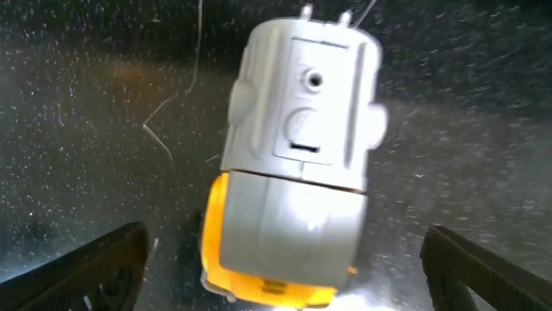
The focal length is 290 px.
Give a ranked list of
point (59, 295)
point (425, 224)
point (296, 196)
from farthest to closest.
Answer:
point (425, 224) → point (296, 196) → point (59, 295)

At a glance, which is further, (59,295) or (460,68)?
(460,68)

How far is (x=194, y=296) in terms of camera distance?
139 millimetres

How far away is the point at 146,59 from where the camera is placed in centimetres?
15.7

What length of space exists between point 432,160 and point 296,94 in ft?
0.364

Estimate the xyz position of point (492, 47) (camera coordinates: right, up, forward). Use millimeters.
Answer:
(131, 65, 175)

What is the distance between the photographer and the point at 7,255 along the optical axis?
0.443 ft

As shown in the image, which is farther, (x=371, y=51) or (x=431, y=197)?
(x=431, y=197)

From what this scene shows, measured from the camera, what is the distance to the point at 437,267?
0.273ft

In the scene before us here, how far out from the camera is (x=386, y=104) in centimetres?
16.4

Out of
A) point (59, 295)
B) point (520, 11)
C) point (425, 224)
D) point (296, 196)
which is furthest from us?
point (520, 11)

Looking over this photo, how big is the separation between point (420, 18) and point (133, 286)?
0.659ft

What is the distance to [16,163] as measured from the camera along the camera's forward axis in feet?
0.467

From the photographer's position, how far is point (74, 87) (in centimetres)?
15.1

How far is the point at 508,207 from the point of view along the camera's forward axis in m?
0.158

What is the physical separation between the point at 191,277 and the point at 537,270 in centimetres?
18.0

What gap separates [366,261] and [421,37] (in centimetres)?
13.3

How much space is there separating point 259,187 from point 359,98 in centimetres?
4.1

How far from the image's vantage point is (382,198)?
15.4 centimetres

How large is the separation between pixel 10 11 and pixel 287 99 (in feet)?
0.589

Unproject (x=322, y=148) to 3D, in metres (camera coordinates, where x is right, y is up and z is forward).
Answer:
(0.013, 0.002, 0.084)

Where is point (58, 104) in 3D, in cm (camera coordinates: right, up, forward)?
(-11.6, 2.7, 14.9)

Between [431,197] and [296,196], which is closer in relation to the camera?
[296,196]
